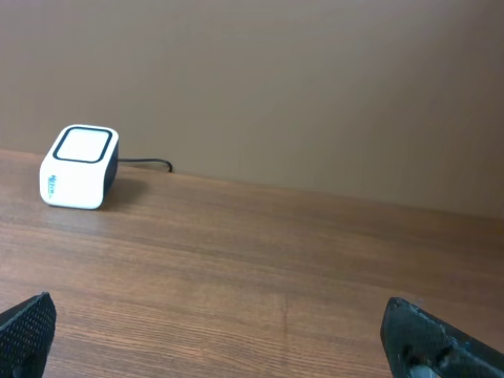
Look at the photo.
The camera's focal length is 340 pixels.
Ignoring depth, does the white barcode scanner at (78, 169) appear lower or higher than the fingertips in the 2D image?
Higher
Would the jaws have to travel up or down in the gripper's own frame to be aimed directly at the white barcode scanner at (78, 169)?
Down
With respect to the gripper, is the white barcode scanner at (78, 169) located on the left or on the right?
Left
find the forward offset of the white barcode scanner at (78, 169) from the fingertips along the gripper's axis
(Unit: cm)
Roughly 36.5 cm
